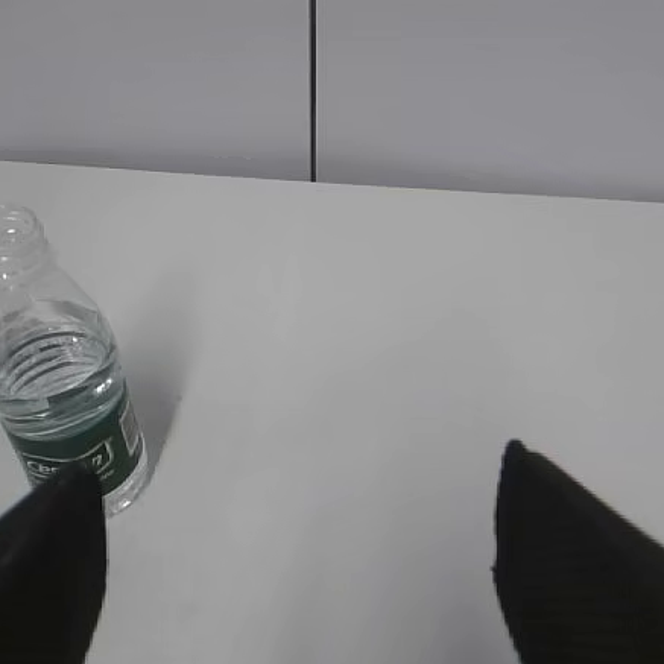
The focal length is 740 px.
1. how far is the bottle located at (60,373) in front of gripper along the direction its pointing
Approximately 18.6 cm.
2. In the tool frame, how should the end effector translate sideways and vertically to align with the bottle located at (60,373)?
Left 9.9 cm, down 7.2 cm.
